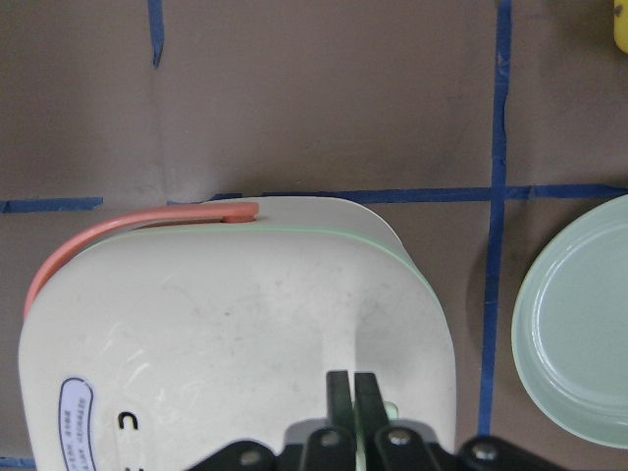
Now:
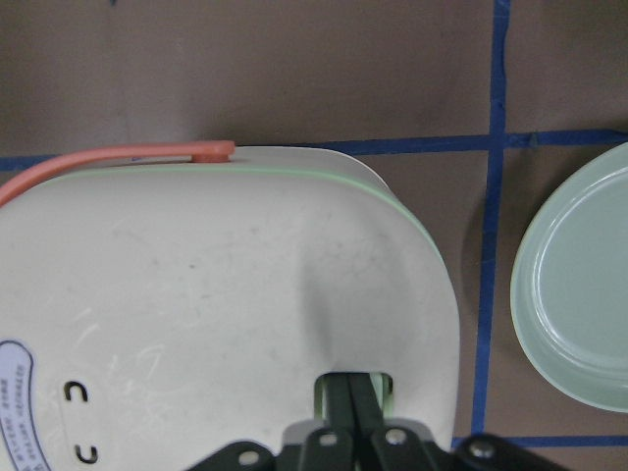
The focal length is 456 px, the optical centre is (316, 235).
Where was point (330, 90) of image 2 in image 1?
[346, 146]
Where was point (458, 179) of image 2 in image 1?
[463, 226]
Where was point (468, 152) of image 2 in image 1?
[472, 203]
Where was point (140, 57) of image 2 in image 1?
[177, 114]
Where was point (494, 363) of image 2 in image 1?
[496, 398]
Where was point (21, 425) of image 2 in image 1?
[80, 450]
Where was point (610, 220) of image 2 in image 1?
[604, 267]
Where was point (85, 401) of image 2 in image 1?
[136, 429]
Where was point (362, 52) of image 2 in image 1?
[376, 113]
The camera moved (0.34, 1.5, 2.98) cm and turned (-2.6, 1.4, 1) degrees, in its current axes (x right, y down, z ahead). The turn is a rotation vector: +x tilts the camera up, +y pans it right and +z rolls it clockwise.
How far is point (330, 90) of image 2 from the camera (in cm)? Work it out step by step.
In image 1: (346, 146)
Lens distortion: small
Corrected for the turn = (346, 146) rotated by (2.6, -1.4, -1) degrees = (333, 124)
Disparity in y = 124 − 90 = 34 px
Pixels from centre = 124 − 235 = -111 px
Depth = (focal length × move down − pixels from centre × move ahead) ÷ disparity = (456 × 1.5 − (-111) × 2.98) ÷ 34 = (684 − (-330.78)) ÷ 34 = 1014.78 ÷ 34 = 29.8 cm
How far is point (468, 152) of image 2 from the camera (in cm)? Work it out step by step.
In image 1: (472, 203)
Lens distortion: small
Corrected for the turn = (472, 203) rotated by (2.6, -1.4, -1) degrees = (460, 180)
Disparity in y = 180 − 152 = 28 px
Pixels from centre = 180 − 235 = -55 px
Depth = (focal length × move down − pixels from centre × move ahead) ÷ disparity = (456 × 1.5 − (-55) × 2.98) ÷ 28 = (684 − (-163.9)) ÷ 28 = 847.9 ÷ 28 = 30.3 cm
